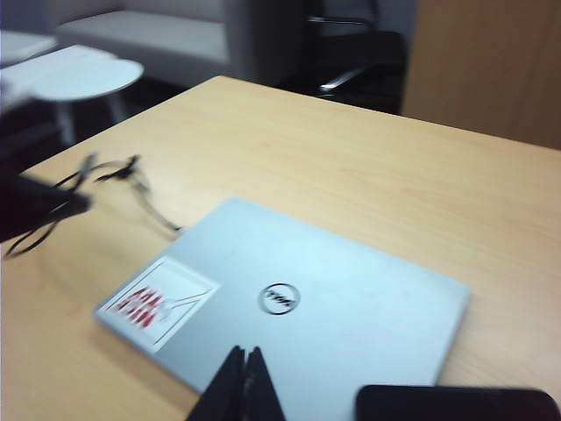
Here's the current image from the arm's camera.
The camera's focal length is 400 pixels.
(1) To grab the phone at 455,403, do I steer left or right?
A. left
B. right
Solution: B
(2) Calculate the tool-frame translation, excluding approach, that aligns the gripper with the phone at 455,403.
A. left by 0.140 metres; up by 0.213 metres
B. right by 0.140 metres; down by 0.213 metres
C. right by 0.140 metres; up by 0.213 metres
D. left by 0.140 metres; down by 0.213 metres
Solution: B
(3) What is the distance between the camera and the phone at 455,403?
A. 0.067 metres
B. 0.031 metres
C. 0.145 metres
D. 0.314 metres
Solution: D
